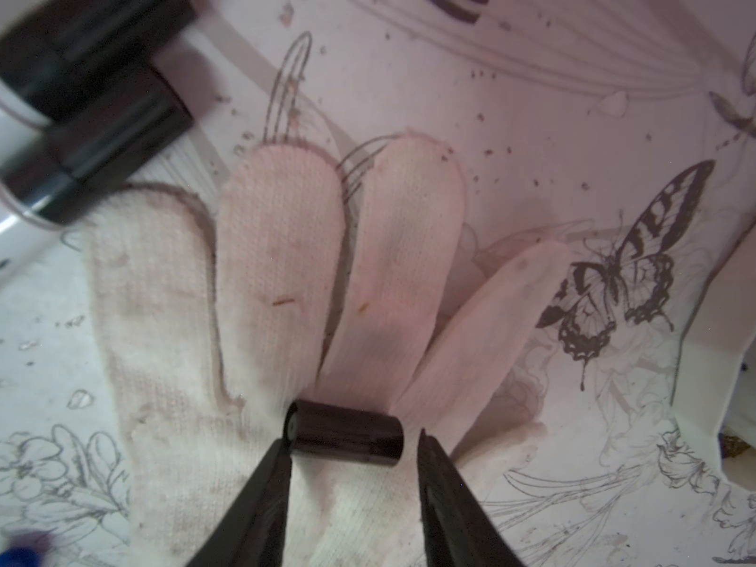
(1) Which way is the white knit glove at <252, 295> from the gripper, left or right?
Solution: I'm going with left.
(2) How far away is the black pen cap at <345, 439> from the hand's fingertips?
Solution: Estimated at 0.5 inches.
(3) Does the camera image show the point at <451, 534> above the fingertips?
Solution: No.
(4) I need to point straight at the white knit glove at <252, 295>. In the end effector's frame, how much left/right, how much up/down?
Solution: Go 1.1 inches left and 1.8 inches up.
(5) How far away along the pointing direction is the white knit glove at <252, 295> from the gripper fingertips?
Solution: Still 0.6 inches.
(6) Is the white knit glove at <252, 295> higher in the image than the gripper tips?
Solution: Yes.
